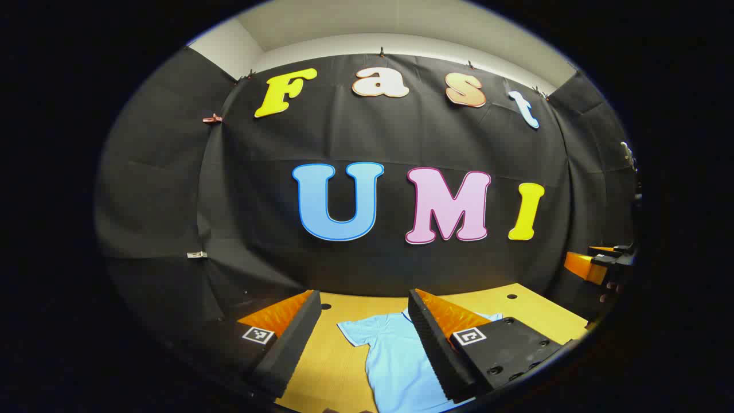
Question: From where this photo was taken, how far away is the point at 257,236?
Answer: About 66 centimeters from the camera.

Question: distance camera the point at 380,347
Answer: About 40 centimeters.

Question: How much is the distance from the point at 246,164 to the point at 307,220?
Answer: I'd say 39 centimeters.

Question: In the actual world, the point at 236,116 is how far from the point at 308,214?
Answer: Looks like 70 centimeters.

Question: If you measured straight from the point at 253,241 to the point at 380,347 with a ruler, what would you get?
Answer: Close to 66 centimeters.

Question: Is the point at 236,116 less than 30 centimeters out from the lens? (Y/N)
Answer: N

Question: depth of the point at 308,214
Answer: 65 centimeters or so.

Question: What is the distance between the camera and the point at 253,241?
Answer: Its depth is about 67 centimeters.

